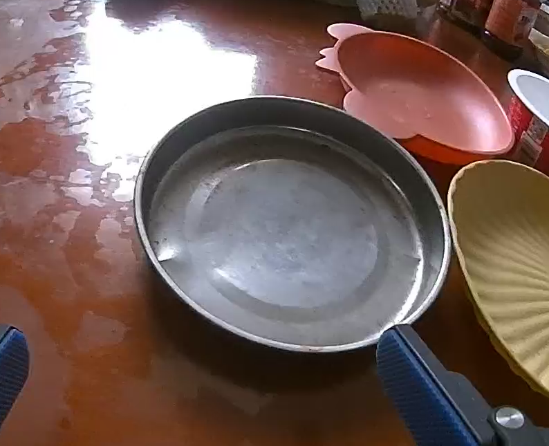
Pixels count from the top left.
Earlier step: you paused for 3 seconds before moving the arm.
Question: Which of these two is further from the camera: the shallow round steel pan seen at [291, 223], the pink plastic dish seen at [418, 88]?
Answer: the pink plastic dish

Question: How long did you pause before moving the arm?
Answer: I paused for 3 seconds before moving the arm.

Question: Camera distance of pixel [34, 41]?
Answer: around 0.282 meters

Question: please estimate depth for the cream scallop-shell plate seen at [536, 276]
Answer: around 0.202 meters

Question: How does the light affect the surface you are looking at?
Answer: Bright light reflects off the glossy surface, leaving a washed-out white glare near the top left.

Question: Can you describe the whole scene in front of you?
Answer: A round, shallow metal pan sits empty on a shiny reddish-brown surface. A pinkish-red dish with a scalloped handle is behind it, and a ridged yellow dish is to the right. Parts of a gripper show at the lower edges, and a few other containers are partly visible at the upper right.

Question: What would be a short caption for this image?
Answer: Dishes on a glossy tabletop

